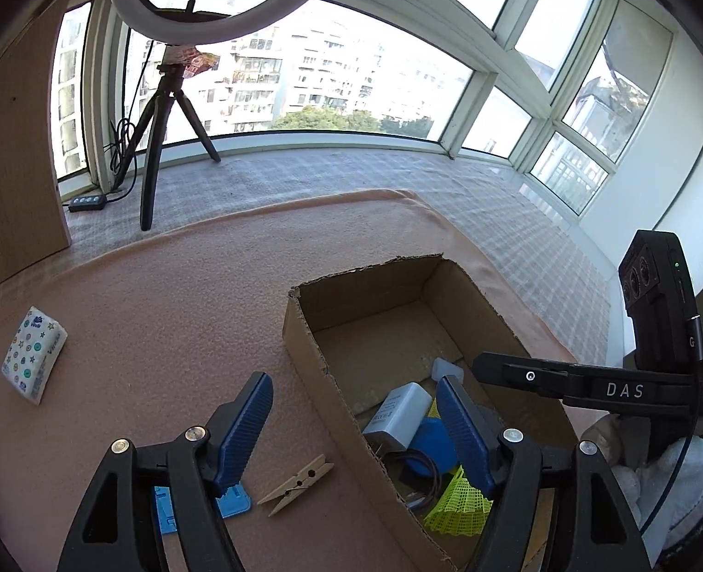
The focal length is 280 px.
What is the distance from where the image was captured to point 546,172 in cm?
116.3

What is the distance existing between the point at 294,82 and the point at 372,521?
0.629 m

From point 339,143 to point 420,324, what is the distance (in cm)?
45.3

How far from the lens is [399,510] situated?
0.388 feet

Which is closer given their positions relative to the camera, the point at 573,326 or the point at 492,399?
the point at 492,399

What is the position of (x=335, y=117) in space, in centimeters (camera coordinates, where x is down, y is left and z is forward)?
(-37.2, 3.6, 54.4)

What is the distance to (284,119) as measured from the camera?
48.0 cm

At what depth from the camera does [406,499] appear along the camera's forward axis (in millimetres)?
162

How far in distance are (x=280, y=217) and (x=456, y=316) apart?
23.4 cm

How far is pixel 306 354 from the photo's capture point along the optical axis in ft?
0.574

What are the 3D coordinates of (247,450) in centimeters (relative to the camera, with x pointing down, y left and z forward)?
(5.4, 3.4, 7.7)

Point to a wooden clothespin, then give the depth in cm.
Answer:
(296, 484), 14.8 cm

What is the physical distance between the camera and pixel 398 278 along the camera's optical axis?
25.5 cm

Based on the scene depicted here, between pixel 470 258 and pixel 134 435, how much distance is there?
0.456 metres

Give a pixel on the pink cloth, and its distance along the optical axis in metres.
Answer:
[169,309], 0.212 metres

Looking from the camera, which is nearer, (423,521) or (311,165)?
(423,521)

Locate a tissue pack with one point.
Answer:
[34,355]

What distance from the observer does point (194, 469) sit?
0.053m

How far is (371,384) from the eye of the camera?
22.0 centimetres

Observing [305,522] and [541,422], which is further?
[541,422]
